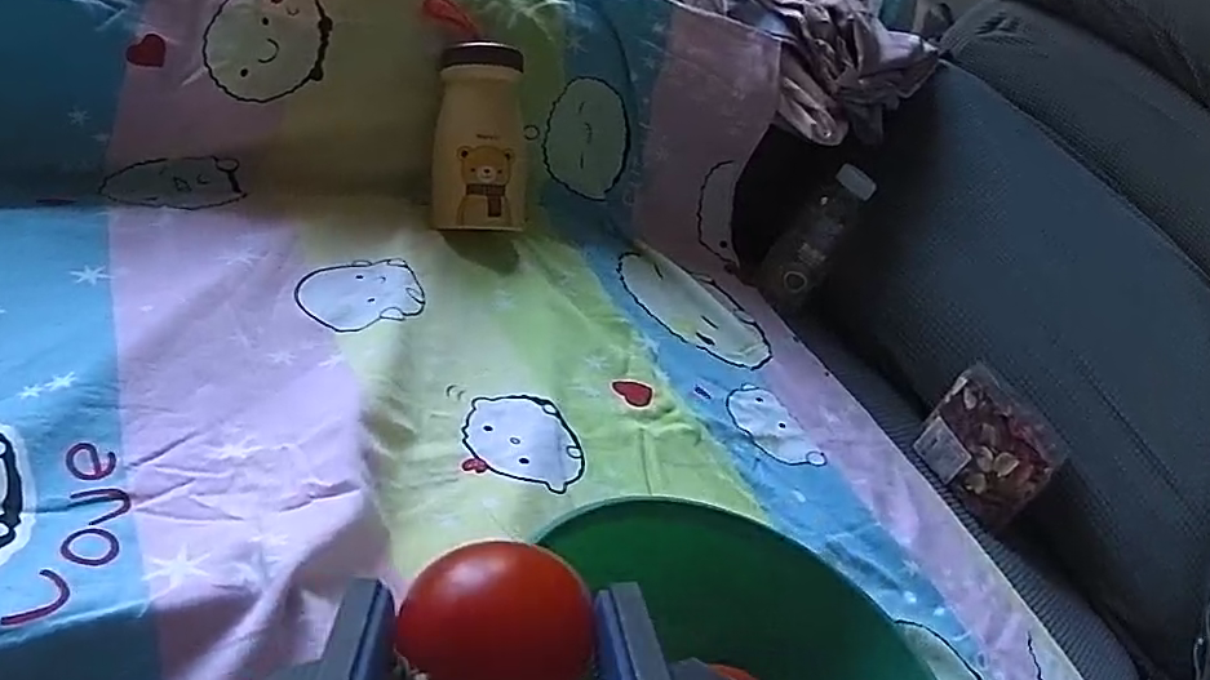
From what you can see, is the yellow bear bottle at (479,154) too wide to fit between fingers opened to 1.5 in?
Yes
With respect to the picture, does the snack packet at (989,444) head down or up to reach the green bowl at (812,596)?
down
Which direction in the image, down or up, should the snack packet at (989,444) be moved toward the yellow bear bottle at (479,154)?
up
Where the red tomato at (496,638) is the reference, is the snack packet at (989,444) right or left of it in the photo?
right
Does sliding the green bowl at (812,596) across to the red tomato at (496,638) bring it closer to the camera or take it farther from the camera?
closer
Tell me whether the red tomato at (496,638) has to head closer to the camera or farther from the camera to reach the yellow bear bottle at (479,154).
farther
